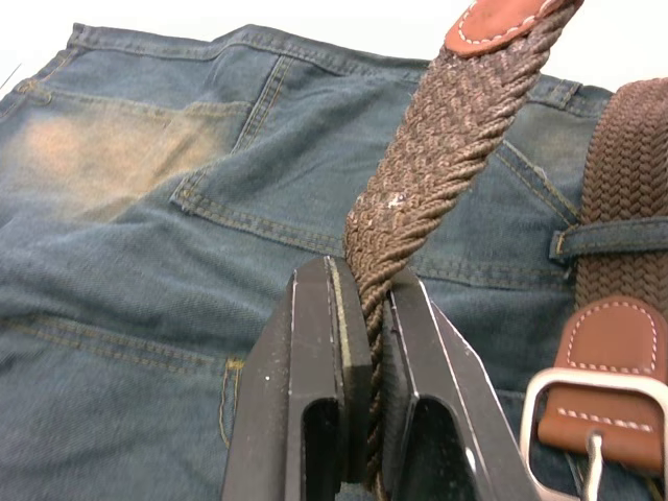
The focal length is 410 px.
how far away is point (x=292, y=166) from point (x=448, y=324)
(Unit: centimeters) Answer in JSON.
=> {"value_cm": 19}
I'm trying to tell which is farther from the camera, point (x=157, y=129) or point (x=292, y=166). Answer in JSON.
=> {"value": "point (x=157, y=129)"}
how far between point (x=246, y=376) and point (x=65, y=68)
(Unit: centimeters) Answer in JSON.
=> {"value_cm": 40}
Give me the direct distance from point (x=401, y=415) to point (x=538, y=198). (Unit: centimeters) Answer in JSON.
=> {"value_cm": 17}
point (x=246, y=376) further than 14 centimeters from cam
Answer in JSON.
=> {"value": false}
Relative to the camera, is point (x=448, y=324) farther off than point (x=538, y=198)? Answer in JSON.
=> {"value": false}
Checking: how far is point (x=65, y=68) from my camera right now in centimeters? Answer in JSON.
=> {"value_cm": 35}
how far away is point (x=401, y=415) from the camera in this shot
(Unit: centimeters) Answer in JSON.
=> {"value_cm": 6}
